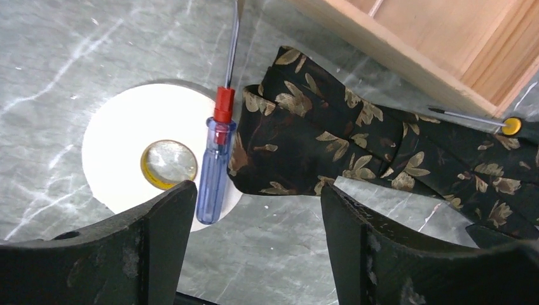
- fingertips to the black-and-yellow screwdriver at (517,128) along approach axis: 8 cm
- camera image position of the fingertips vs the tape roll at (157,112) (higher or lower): lower
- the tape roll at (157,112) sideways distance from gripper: 7 cm to the left
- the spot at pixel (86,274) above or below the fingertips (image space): below
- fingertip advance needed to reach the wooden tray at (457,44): 11 cm
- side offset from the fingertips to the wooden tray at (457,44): 15 cm to the right
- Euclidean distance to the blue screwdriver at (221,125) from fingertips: 6 cm
